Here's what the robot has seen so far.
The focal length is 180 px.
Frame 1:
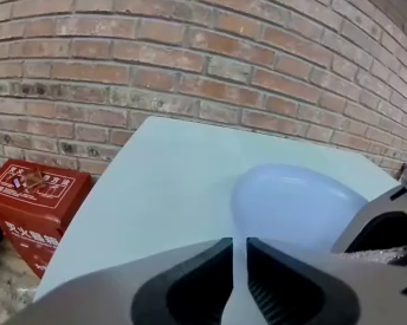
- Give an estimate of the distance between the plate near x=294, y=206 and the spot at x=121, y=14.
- 0.548 m
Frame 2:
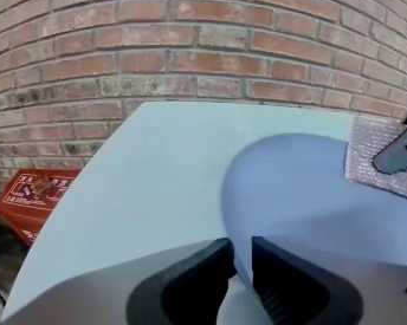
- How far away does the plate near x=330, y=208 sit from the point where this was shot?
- 0.137 m
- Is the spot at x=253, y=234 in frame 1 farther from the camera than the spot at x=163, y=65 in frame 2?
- no
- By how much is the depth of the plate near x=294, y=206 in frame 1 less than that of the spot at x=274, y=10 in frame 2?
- 0.071 m
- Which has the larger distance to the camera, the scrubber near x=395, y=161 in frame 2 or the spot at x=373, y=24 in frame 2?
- the spot at x=373, y=24 in frame 2
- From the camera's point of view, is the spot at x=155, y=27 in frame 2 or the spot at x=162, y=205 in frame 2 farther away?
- the spot at x=155, y=27 in frame 2
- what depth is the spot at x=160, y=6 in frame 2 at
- 0.310 m
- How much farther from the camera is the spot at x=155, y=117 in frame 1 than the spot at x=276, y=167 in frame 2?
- 0.276 m
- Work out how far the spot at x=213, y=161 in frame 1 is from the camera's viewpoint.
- 0.322 m
